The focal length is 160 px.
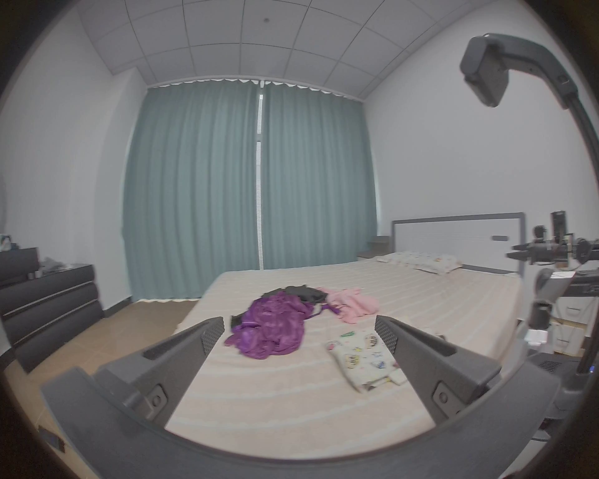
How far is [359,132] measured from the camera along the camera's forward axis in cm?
206.8

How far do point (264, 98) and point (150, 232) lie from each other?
214.0cm

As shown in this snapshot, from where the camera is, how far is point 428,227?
4.600 feet

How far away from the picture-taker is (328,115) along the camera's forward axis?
6.329ft

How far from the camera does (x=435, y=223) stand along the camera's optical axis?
1304 mm

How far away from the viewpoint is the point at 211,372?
307mm

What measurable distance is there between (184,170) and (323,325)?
1973 mm

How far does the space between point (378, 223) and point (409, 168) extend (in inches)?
34.25

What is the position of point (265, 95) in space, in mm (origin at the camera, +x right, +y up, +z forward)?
(-438, 1897, 1658)

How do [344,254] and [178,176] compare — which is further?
[344,254]

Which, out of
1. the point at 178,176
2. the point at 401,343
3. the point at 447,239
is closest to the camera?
the point at 401,343

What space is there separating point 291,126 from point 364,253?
6.305 ft

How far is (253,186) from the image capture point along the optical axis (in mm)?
1696

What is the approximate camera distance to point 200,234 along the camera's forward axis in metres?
1.57

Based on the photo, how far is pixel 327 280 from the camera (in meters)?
1.13

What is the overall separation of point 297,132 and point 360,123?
1097mm

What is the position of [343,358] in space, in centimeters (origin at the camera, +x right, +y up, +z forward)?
(11.0, -28.8, 33.0)

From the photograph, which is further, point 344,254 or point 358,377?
point 344,254

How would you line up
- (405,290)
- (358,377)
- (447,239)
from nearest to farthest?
1. (358,377)
2. (405,290)
3. (447,239)

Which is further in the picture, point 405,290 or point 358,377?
point 405,290

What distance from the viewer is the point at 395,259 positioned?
55.72 inches

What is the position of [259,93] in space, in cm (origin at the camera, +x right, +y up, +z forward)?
(-51.3, 193.0, 163.8)

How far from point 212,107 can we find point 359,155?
205.2cm
